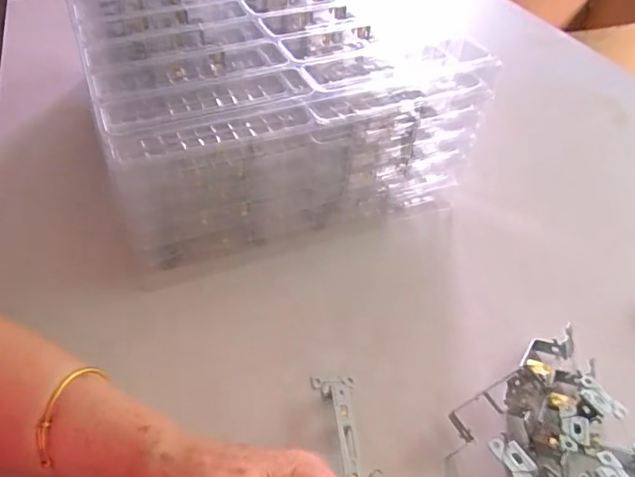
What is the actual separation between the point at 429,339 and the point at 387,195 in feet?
0.55

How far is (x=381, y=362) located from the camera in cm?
40.4

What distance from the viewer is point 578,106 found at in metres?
0.74

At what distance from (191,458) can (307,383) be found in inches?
5.46

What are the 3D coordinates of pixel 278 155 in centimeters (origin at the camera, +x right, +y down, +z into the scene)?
(-3.3, -6.9, 40.2)

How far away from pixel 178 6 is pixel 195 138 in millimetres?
204

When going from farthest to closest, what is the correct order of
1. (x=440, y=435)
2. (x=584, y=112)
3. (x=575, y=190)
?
(x=584, y=112), (x=575, y=190), (x=440, y=435)

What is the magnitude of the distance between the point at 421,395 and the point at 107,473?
23.3 centimetres

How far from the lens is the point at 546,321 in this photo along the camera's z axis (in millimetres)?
448

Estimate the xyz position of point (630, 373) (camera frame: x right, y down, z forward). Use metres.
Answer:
(0.255, 0.111, 0.440)

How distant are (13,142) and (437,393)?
21.91 inches

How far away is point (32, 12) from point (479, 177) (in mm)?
774

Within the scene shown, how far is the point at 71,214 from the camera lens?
1.657 feet

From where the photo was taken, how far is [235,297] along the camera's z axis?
17.28 inches

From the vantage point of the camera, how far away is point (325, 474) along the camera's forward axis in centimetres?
26.8

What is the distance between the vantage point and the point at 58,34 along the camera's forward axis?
747mm

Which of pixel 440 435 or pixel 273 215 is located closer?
pixel 440 435

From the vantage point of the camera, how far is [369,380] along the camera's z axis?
1.290 ft

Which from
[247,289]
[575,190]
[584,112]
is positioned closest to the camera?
[247,289]

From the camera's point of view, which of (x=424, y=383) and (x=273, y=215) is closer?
(x=424, y=383)

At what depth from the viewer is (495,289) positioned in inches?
18.40

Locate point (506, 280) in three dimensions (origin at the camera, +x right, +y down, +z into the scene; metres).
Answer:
(0.173, 0.038, 0.478)

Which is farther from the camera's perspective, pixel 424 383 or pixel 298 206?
pixel 298 206
